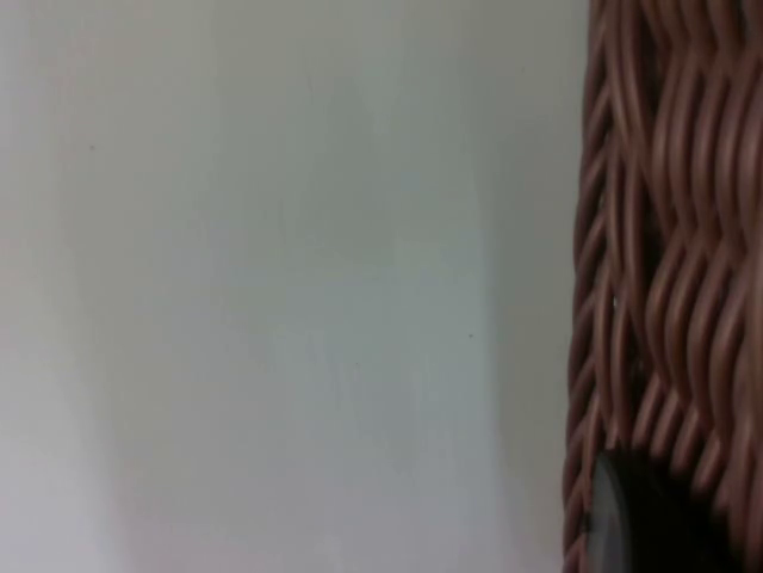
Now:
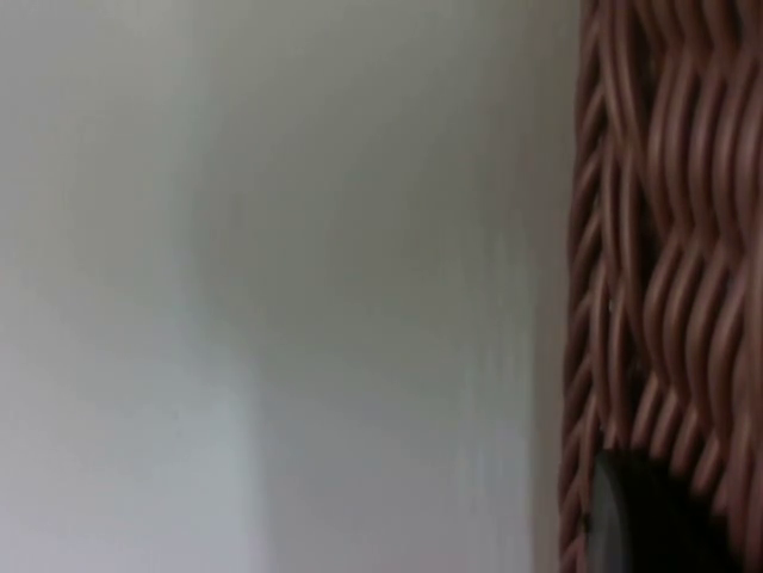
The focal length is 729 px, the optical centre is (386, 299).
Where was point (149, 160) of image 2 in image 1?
out of view
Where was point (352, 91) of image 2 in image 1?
out of view
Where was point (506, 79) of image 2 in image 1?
out of view
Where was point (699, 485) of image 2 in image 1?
on the gripper
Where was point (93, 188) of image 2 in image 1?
out of view
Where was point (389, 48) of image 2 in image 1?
out of view
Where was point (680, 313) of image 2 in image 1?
moved
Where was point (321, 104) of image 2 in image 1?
out of view
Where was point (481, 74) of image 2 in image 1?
out of view
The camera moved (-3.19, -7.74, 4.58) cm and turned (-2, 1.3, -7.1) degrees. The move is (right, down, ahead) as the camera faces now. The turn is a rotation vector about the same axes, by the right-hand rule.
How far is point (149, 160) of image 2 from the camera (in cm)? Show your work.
Match in image 1: out of view, so can't triangulate
Estimated depth: about 13.6 cm
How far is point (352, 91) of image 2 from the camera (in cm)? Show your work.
Match in image 1: out of view, so can't triangulate
Estimated depth: about 14.9 cm
